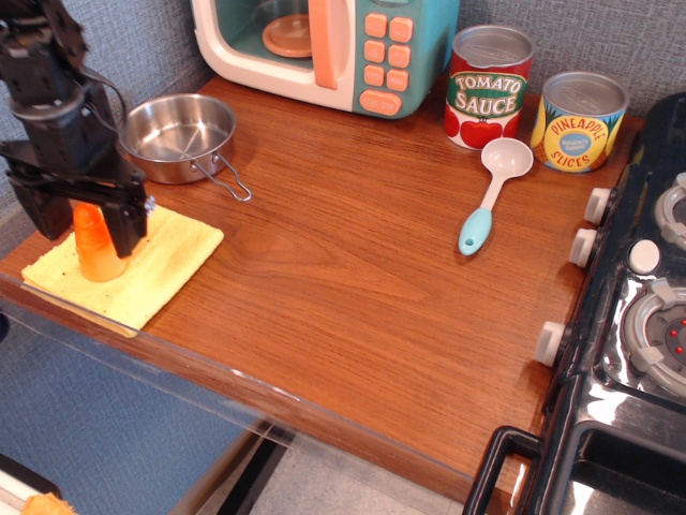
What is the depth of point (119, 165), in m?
0.396
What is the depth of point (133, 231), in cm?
43.0
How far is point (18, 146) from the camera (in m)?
0.410
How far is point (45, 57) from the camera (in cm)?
34.1
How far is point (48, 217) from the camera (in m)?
0.435
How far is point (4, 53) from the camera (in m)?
0.337
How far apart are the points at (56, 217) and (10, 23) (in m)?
0.133
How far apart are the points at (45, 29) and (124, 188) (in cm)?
9.7
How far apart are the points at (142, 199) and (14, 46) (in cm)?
10.8
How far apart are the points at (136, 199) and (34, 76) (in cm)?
8.9
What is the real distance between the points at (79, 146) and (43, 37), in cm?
6.5
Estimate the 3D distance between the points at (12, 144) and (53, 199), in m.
0.043
